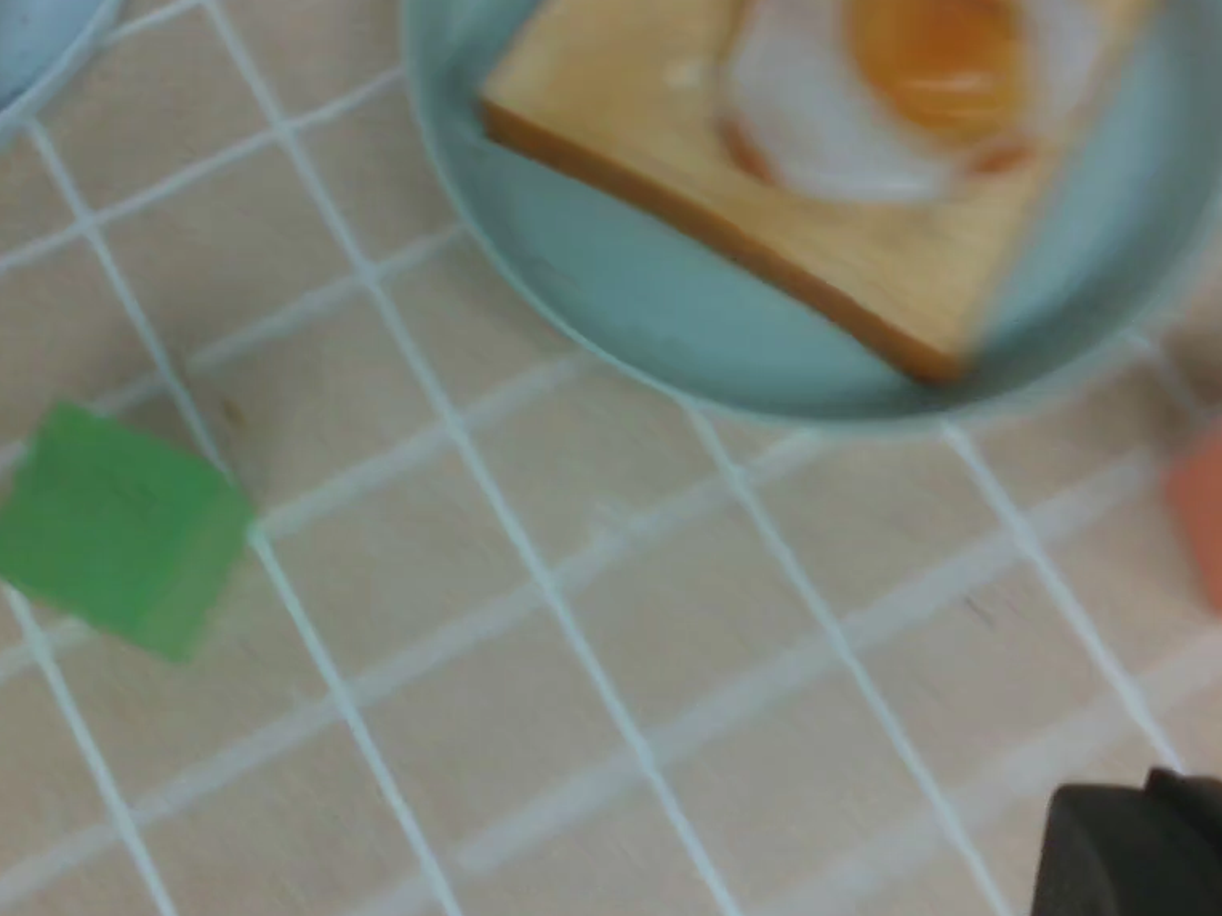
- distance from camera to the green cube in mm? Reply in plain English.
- The depth of the green cube is 277 mm.
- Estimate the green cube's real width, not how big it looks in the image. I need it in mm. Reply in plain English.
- The breadth of the green cube is about 46 mm.
